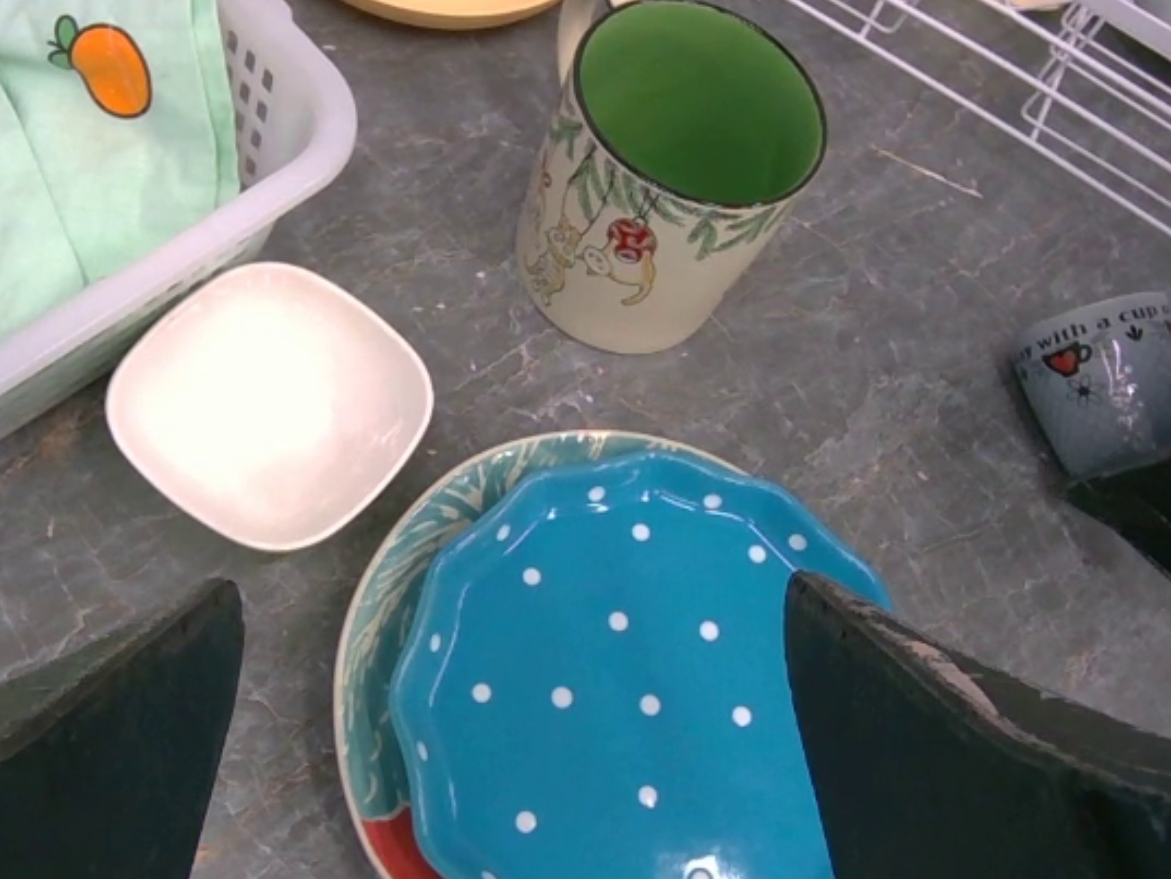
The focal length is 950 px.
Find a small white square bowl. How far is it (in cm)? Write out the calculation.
Position in the image: (271, 395)
Edge pixels: (175, 500), (368, 307)
Size in pixels = sqrt((368 - 175)^2 + (500 - 307)^2) = 273 px
Physical size ≈ 10.1 cm
Distance from the camera = focal length * physical size / size in pixels = 950 * 10.1 / 273 = 35.1 cm
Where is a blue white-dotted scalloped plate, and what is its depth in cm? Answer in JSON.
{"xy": [592, 712], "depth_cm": 34.3}
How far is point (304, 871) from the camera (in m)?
0.329
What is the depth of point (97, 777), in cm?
9.7
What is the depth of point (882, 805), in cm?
10.8
